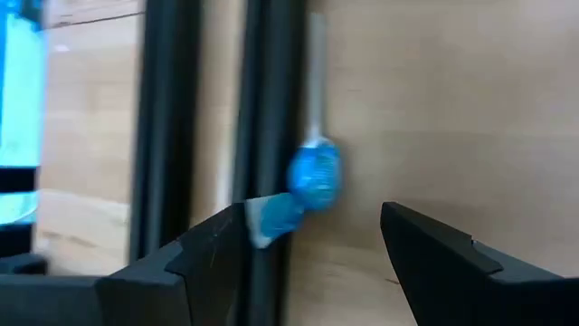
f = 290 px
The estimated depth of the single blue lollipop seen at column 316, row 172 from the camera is 105 millimetres.
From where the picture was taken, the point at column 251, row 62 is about 113 millimetres away.
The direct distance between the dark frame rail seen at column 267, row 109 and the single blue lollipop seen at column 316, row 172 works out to 31 millimetres.
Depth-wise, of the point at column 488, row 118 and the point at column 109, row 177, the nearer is the point at column 488, row 118.
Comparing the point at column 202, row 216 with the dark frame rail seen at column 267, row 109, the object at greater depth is the point at column 202, row 216.
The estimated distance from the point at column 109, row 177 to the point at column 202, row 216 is 63 millimetres.
